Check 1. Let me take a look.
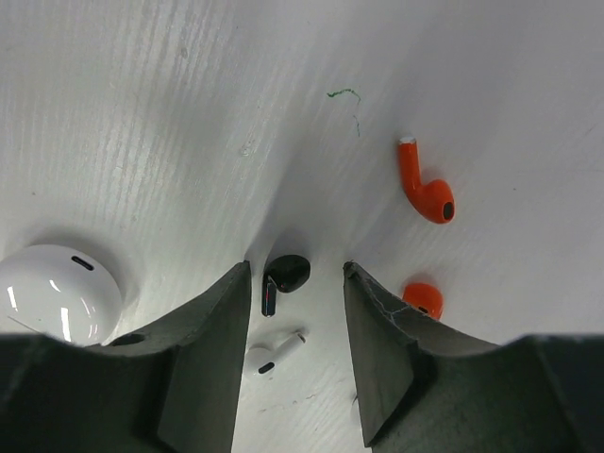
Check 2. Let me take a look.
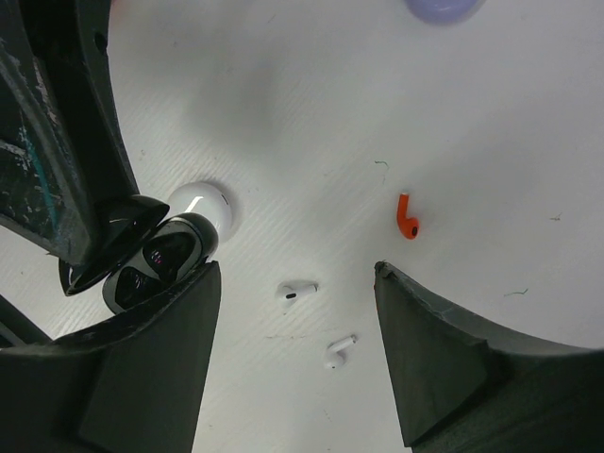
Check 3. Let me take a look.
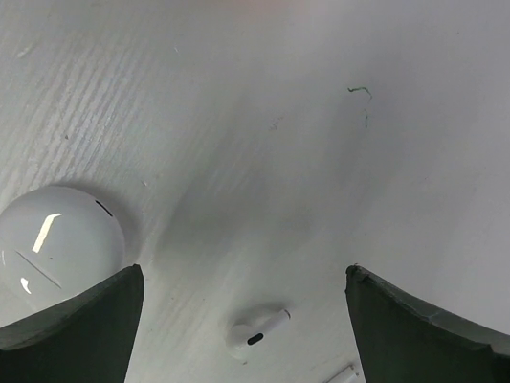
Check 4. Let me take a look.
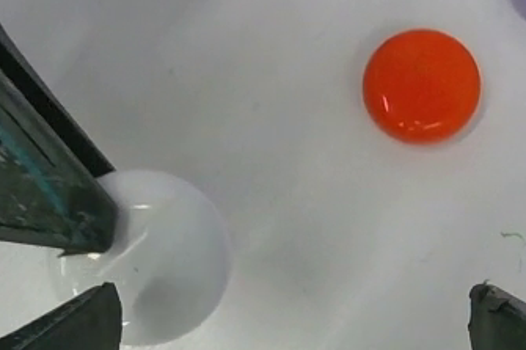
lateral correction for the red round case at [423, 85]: right
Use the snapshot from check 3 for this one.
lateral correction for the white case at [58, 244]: left by 78 mm
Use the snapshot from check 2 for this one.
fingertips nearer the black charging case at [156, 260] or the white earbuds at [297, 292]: the black charging case
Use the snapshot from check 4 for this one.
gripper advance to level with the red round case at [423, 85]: 121 mm
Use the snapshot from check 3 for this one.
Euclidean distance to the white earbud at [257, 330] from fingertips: 36 mm
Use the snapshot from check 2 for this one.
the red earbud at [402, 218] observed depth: 258 mm
